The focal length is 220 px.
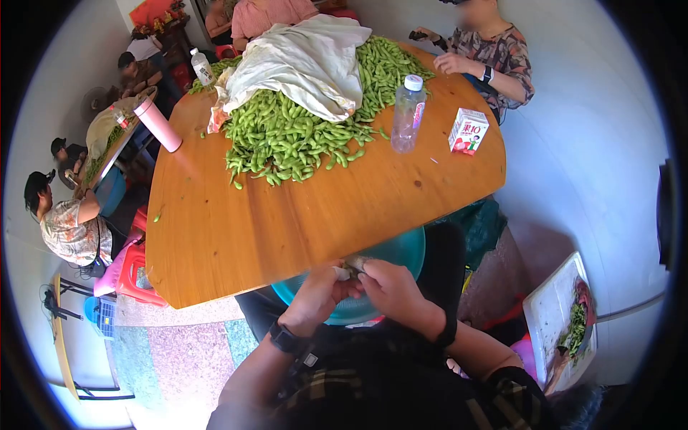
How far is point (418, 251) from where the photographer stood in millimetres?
530

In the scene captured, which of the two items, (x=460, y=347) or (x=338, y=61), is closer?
(x=460, y=347)

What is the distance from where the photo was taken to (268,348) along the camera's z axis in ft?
0.919

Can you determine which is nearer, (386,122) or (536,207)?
(386,122)

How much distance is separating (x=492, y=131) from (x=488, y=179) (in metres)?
0.208

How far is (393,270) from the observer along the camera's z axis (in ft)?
1.000

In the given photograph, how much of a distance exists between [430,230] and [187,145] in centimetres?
78.6

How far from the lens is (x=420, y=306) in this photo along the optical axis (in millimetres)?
285

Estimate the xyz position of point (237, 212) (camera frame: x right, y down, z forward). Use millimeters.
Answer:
(-221, -5, 441)

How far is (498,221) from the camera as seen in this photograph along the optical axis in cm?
111.0

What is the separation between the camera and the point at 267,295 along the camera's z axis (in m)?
0.487

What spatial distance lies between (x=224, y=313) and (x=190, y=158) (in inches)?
36.34

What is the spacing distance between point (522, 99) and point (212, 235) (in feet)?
3.581

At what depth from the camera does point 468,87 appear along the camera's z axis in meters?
0.609

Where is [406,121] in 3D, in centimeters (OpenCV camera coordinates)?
(13.2, -18.5, 39.6)

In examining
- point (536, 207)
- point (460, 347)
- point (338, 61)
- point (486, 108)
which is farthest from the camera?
point (536, 207)

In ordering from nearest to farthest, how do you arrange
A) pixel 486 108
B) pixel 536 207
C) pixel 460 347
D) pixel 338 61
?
pixel 460 347
pixel 338 61
pixel 486 108
pixel 536 207

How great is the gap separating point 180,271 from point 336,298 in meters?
0.355

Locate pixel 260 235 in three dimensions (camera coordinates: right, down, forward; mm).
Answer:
(-157, 42, 412)

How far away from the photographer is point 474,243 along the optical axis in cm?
108.4

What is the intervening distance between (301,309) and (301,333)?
38 mm

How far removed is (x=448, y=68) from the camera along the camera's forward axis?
1.852 feet
